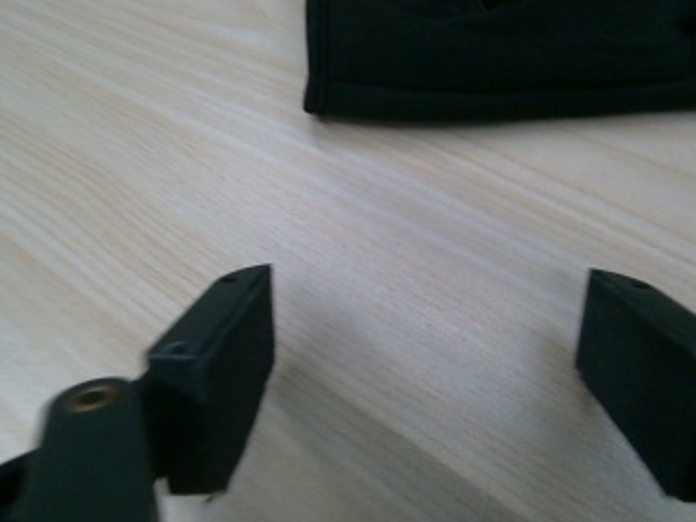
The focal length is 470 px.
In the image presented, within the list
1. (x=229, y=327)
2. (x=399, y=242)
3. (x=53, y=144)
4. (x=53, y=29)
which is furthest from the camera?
(x=53, y=29)

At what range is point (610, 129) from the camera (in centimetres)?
13.6

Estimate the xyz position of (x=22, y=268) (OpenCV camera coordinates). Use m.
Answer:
(-0.086, 0.002, 0.131)

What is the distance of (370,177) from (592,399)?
0.263 feet

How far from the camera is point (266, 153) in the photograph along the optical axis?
0.142 meters

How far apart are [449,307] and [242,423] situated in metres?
0.059

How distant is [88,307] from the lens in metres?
0.124

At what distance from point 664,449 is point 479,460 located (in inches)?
1.66

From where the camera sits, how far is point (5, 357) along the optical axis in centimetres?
12.0

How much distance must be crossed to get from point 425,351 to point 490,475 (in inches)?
1.18

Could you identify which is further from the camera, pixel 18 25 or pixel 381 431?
pixel 18 25

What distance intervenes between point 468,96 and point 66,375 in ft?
0.416

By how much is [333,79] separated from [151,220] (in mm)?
64

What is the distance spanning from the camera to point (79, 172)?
14.4 cm

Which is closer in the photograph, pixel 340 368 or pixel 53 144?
pixel 340 368

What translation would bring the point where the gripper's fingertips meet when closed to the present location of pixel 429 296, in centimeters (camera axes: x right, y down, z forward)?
(0.4, 0.3, 0.6)

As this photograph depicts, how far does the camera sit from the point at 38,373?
117 mm

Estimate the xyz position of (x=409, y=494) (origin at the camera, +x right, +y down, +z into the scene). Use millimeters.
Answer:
(13, 49, 98)

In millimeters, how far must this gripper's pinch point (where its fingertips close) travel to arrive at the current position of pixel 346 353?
23

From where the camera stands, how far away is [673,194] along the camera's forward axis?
12.4 centimetres

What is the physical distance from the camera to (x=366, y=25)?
13.0 cm

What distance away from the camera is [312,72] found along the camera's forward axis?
5.28 inches

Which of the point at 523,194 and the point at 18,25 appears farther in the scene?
the point at 18,25

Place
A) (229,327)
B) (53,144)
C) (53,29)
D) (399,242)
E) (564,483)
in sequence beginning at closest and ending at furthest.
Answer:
(229,327), (564,483), (399,242), (53,144), (53,29)

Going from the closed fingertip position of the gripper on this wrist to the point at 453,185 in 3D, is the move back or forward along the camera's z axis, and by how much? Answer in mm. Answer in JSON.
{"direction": "forward", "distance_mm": 20}

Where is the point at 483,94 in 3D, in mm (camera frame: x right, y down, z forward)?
(39, -48, 133)

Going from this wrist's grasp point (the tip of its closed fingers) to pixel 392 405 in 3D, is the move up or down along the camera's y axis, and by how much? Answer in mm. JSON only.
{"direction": "down", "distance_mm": 26}
